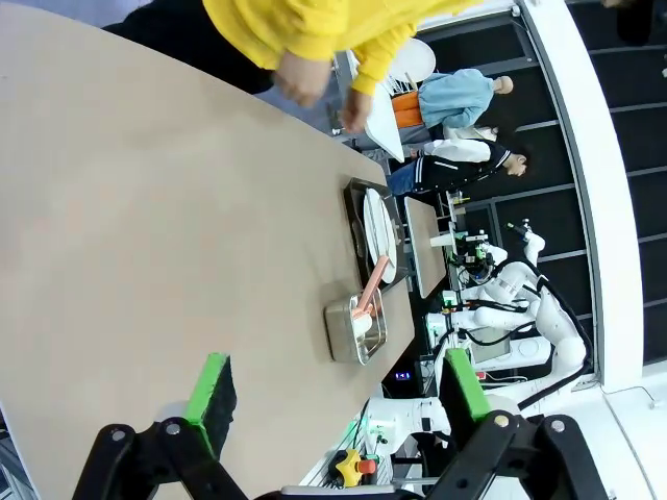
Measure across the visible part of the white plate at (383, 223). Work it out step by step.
Physical size ≈ 25.6 cm
Edges: (368, 189), (391, 282)
Apparent size = √((391 - 368)² + (282 - 189)²) = 96 px
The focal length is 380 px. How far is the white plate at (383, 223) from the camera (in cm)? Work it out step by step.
Depth = focal length × physical size / apparent size = 380 × 25.6 / 96 = 101.3 cm
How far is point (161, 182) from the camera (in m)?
0.366
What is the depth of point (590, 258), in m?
3.714
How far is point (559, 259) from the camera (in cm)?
402.6
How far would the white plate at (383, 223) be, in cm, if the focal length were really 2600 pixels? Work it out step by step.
Depth = focal length × physical size / apparent size = 2600 × 25.6 / 96 = 693.3 cm
